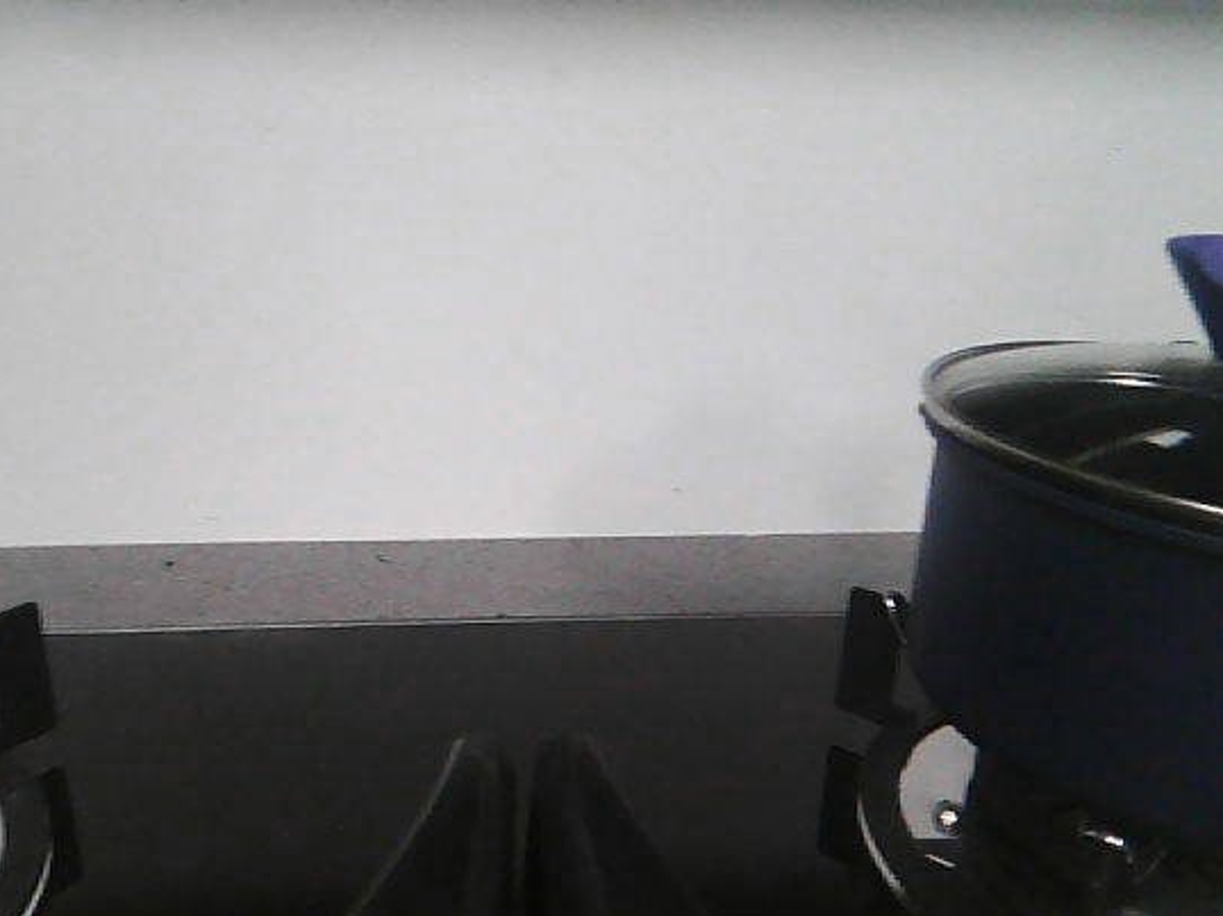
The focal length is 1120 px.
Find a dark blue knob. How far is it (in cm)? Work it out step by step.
Pixel: (1215, 262)
Edges: (1210, 235), (1210, 342)
Size in the image = 342 - 235 = 107 px
Real size ≈ 3.0 cm
Depth = focal length · real size / size in the image = 1120 · 3.0 / 107 = 31.4 cm
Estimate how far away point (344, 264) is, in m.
0.521
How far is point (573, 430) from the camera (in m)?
0.568
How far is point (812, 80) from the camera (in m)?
0.514
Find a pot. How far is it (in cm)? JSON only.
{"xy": [1083, 578], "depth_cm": 26.4}
